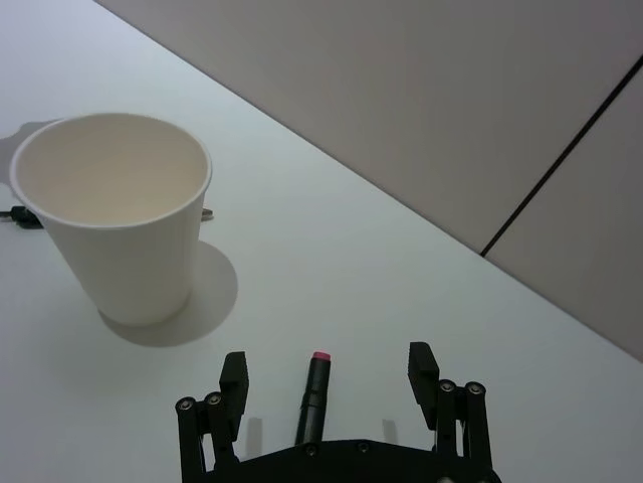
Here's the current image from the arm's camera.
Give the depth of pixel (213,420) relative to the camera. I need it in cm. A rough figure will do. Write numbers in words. fourteen centimetres
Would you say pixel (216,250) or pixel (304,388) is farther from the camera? pixel (216,250)
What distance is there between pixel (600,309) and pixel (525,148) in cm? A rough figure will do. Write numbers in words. fifteen centimetres
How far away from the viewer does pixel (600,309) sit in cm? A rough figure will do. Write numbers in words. thirty-three centimetres
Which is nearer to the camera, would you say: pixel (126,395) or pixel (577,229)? pixel (126,395)
